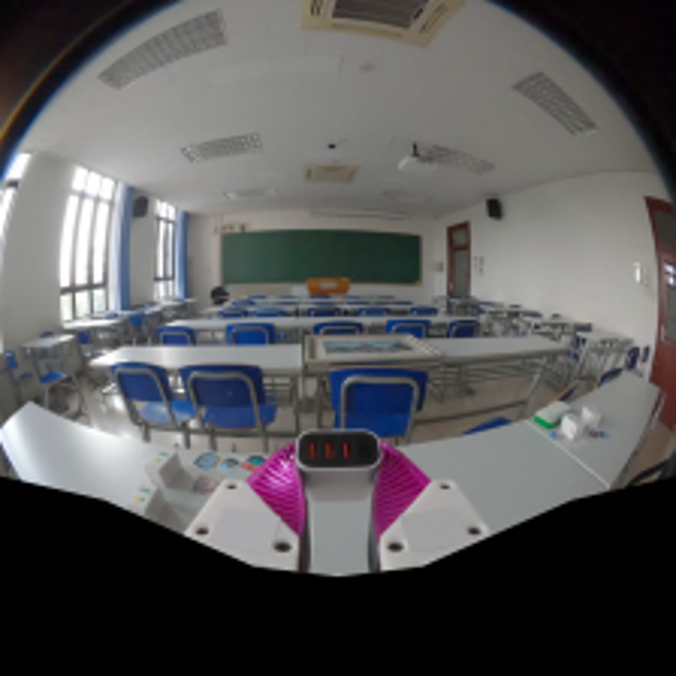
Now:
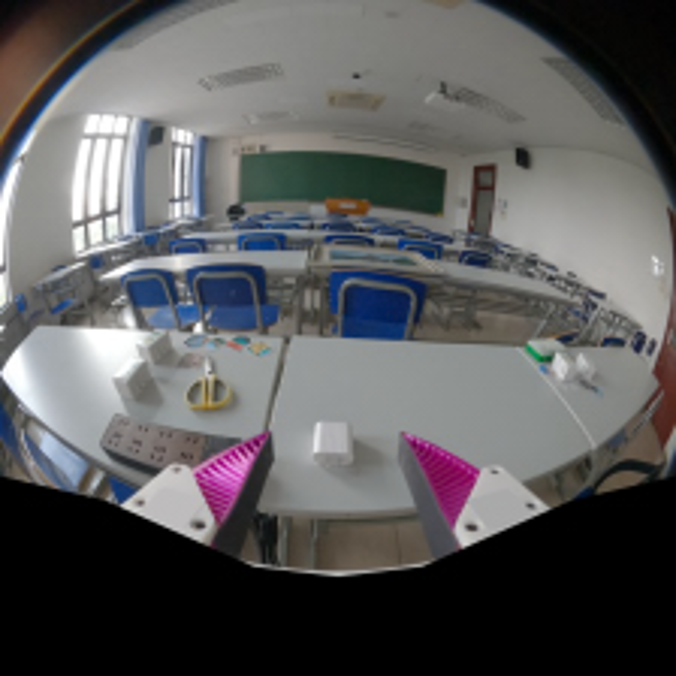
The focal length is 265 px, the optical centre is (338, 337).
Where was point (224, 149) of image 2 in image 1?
[206, 227]
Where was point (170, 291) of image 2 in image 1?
[164, 388]
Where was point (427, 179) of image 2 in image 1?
[403, 248]
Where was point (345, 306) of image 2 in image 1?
[348, 403]
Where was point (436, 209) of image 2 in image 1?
[414, 278]
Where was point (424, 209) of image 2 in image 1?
[402, 280]
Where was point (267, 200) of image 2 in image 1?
[249, 282]
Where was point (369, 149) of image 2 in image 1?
[345, 224]
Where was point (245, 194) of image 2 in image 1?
[228, 275]
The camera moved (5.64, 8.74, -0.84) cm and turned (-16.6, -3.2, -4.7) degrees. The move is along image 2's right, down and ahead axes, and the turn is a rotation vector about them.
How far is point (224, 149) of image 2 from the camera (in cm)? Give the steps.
Match in image 1: (206, 227)
Lens distortion: too large to triangulate
Depth ~ 517.5 cm
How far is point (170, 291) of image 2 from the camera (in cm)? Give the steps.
Match in image 1: (164, 388)
Lens distortion: too large to triangulate
Depth ~ 105.1 cm
